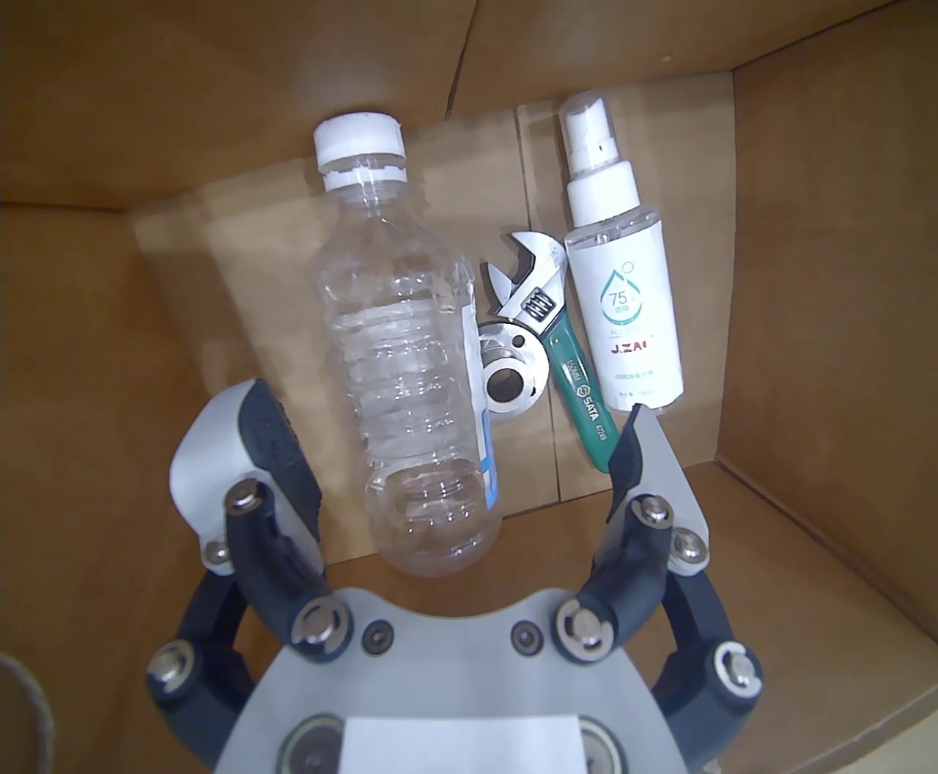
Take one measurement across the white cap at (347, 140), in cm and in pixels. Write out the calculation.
True span ≈ 3.0 cm
Opposite edges: (315, 146), (400, 131)
Apparent span = √((400 - 315)² + (146 - 131)²) = 86 px
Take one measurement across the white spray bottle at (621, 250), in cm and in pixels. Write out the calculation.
True span ≈ 4.0 cm
Opposite edges: (568, 258), (663, 245)
Apparent span = √((663 - 568)² + (258 - 245)²) = 96 px
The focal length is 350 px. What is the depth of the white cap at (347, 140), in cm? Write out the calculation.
Depth = focal length × true span / apparent span = 350 × 3.0 / 86 = 12.2 cm
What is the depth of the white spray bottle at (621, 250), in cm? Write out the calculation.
Depth = focal length × true span / apparent span = 350 × 4.0 / 96 = 14.6 cm
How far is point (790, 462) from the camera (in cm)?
17.3
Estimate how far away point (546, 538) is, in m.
0.20
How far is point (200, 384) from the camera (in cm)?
16.8
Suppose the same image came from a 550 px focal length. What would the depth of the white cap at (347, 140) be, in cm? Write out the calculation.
Depth = focal length × true span / apparent span = 550 × 3.0 / 86 = 19.2 cm
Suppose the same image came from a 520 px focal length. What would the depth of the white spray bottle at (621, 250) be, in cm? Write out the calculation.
Depth = focal length × true span / apparent span = 520 × 4.0 / 96 = 21.7 cm
